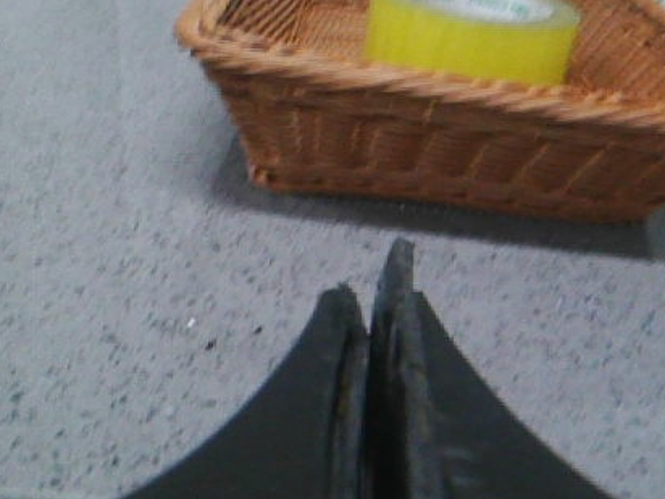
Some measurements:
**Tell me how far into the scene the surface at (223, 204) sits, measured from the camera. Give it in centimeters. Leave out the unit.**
31.9

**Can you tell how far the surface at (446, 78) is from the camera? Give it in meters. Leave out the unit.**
0.274

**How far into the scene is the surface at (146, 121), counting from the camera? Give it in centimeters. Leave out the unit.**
37.9

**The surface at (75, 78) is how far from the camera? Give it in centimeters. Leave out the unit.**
41.8

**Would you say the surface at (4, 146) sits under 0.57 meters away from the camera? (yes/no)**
Yes.

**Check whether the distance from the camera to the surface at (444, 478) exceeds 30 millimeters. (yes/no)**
Yes.

